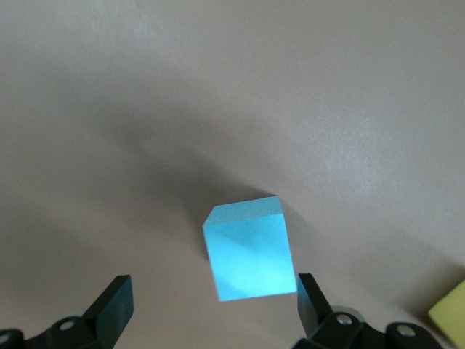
To center on the blue block, the arm must translate right.
The depth at the blue block is 201 millimetres.
To grasp the matte yellow foam cube at x=446, y=314, the jaws have to slide right.
To point right at the matte yellow foam cube at x=446, y=314, the image-frame shift for the gripper is down.
